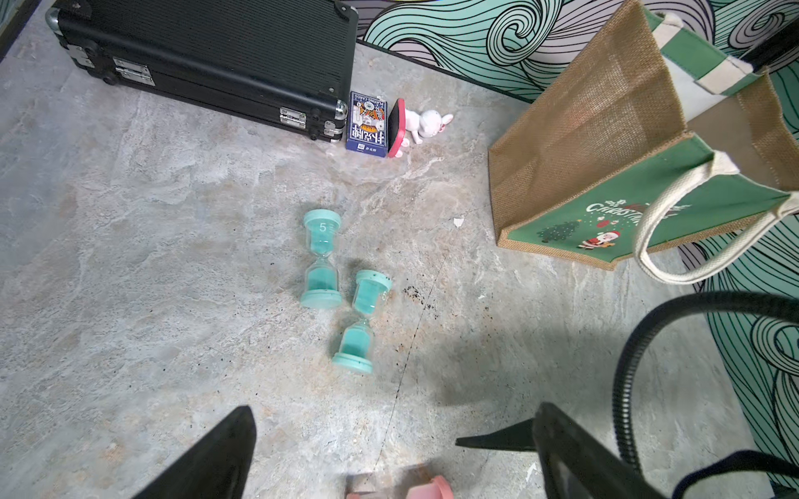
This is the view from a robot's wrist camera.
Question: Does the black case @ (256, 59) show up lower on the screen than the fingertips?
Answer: no

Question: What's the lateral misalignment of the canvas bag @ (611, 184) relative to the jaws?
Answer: 9.5 inches to the right

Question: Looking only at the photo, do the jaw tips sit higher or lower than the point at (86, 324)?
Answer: lower

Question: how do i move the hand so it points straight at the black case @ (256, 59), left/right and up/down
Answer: 6.4 inches to the left, then 5.2 inches up

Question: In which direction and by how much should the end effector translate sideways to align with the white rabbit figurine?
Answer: 2.0 inches to the right

